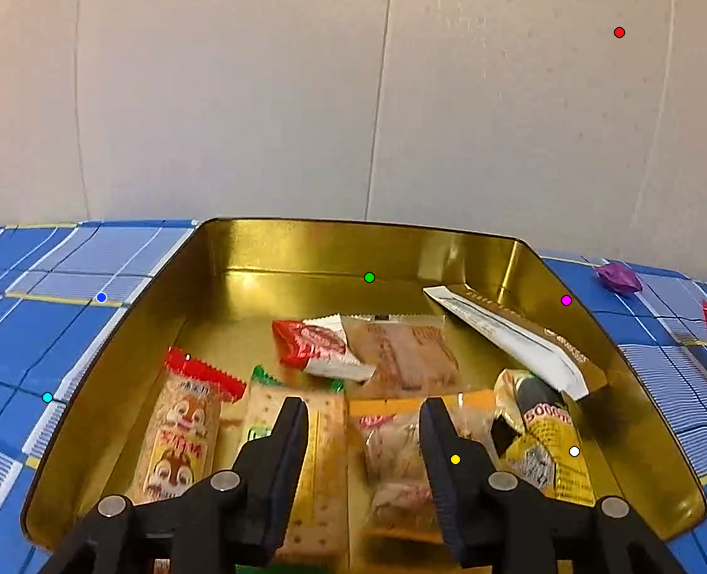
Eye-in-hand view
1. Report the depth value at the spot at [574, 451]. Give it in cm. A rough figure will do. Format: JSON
{"estimate_cm": 15}
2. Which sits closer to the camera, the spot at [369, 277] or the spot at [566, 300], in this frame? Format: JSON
{"estimate": "spot at [566, 300]"}
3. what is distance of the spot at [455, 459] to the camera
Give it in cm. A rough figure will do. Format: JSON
{"estimate_cm": 8}
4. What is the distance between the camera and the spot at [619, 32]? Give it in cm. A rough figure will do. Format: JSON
{"estimate_cm": 33}
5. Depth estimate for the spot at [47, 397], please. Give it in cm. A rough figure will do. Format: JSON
{"estimate_cm": 18}
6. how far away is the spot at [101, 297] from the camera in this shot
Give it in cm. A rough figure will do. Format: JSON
{"estimate_cm": 28}
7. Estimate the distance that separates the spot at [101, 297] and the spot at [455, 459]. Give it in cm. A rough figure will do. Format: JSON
{"estimate_cm": 32}
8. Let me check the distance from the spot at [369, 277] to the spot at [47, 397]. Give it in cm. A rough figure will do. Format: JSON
{"estimate_cm": 28}
